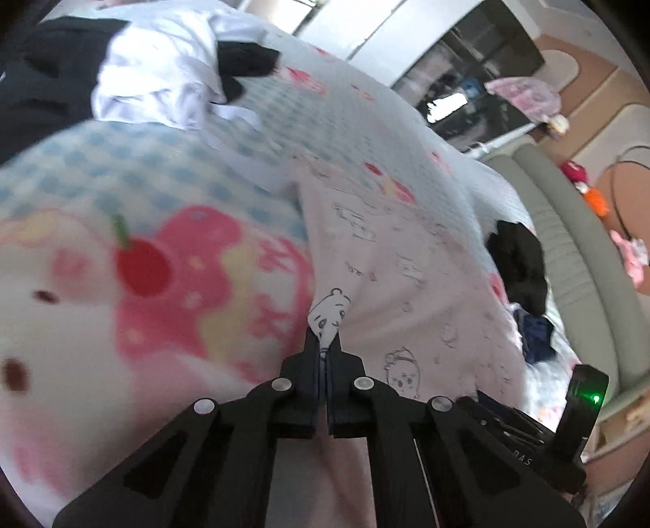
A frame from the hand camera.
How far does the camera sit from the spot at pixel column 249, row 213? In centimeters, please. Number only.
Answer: 15.2
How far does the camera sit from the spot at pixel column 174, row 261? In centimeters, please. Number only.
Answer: 10.7
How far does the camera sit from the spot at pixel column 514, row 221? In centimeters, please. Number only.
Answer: 73.1
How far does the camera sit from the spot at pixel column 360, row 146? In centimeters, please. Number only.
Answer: 36.7
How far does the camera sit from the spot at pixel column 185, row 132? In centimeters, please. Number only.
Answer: 15.7
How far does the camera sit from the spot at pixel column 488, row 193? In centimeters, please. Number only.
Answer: 78.5
